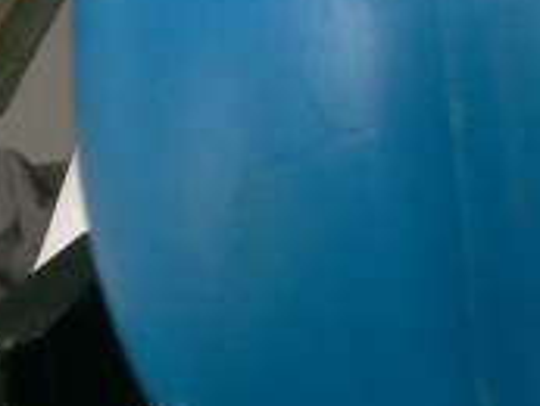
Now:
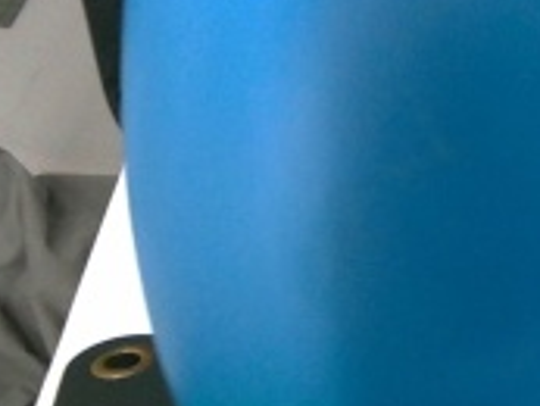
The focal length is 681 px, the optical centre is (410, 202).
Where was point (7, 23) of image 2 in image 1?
[0, 111]
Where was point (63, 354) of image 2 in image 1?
[54, 246]
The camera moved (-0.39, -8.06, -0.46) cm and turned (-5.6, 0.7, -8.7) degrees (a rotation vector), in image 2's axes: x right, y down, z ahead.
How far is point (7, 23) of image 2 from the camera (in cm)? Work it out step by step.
In image 1: (0, 111)
Lens distortion: small
Corrected for the turn = (0, 111) rotated by (5.6, -0.7, 8.7) degrees = (3, -23)
Shift in y = -23 - 23 = -46 px
Pixels from centre = -23 - 202 = -225 px
Depth = (focal length * move down - pixels from centre * move ahead) / shift = (681 * (-8.06) - (-225) * (-0.46)) / (-46) = (-5488.86 - 103.5) / (-46) = -5592.36 / (-46) = 121.6 cm
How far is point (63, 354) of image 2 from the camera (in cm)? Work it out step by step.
In image 1: (54, 246)
Lens distortion: small
Corrected for the turn = (54, 246) rotated by (5.6, -0.7, 8.7) degrees = (45, 124)
Shift in y = 124 - 354 = -230 px
Pixels from centre = 124 - 202 = -78 px
Depth = (focal length * move down - pixels from centre * move ahead) / shift = (681 * (-8.06) - (-78) * (-0.46)) / (-230) = (-5488.86 - 35.88) / (-230) = -5524.74 / (-230) = 24.0 cm
